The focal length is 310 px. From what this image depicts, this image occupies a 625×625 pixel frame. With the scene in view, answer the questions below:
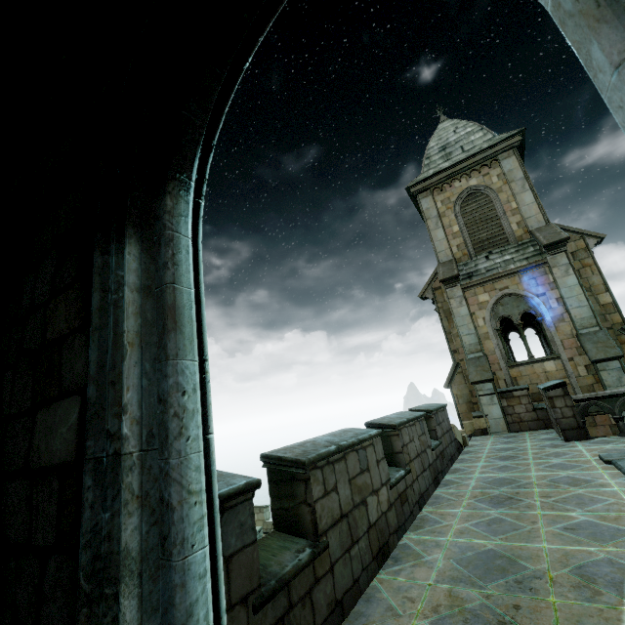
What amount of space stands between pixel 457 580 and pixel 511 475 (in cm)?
462

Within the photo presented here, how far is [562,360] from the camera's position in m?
12.4

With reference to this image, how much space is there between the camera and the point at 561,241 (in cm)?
1259

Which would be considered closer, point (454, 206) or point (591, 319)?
point (591, 319)

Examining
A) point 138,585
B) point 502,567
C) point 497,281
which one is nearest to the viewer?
point 138,585

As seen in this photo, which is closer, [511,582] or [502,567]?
[511,582]

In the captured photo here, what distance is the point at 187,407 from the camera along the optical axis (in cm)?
133

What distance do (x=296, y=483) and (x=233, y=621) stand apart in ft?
4.48

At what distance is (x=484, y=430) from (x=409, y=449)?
869 centimetres

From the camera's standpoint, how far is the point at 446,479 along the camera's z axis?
7770mm

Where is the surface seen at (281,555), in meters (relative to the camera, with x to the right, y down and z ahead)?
(-0.30, 2.40, 3.09)

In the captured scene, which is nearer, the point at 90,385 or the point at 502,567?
the point at 90,385

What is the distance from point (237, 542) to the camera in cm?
251

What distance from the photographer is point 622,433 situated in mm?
8883

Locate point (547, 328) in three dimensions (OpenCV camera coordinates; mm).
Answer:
(9700, 665, 12906)

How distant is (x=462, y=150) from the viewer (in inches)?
681

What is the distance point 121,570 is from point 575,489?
7.49 meters

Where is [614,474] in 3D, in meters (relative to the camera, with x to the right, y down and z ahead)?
(5.90, 3.15, 6.10)

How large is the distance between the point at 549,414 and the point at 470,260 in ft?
25.1

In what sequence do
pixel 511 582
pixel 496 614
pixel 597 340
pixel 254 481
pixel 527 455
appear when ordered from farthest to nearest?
pixel 597 340, pixel 527 455, pixel 511 582, pixel 496 614, pixel 254 481

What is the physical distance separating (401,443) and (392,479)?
960mm

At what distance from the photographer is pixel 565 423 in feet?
31.1

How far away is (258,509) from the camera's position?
724 inches
